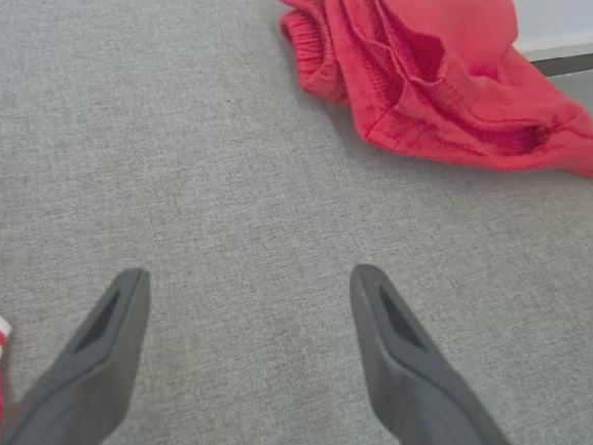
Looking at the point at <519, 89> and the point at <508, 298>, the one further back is the point at <519, 89>.
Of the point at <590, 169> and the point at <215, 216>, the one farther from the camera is the point at <590, 169>.
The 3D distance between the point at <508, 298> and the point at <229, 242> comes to 4.7 in.
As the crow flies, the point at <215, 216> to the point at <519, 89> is 7.7 in.
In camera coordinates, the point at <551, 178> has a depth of 10.6 in.
